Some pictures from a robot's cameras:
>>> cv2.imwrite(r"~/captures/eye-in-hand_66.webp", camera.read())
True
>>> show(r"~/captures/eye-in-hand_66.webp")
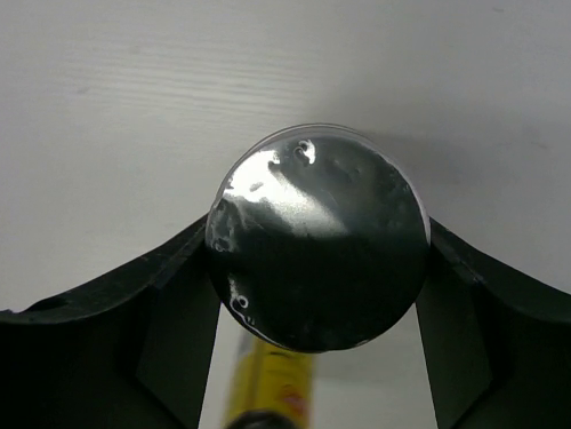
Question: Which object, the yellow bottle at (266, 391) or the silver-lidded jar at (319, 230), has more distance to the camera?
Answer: yellow bottle

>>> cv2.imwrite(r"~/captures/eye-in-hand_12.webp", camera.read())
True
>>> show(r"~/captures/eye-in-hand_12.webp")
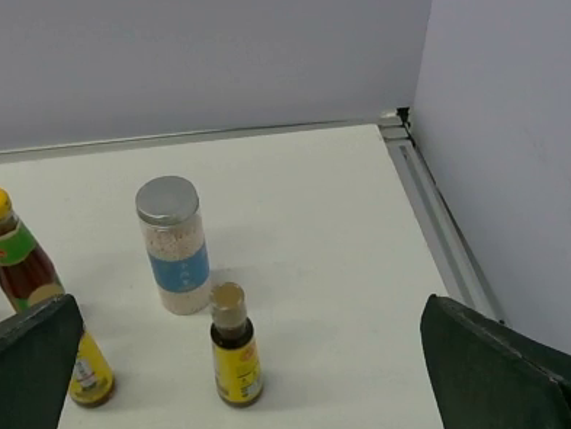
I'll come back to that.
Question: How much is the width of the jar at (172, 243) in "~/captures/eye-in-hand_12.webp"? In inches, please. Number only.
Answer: 2.2

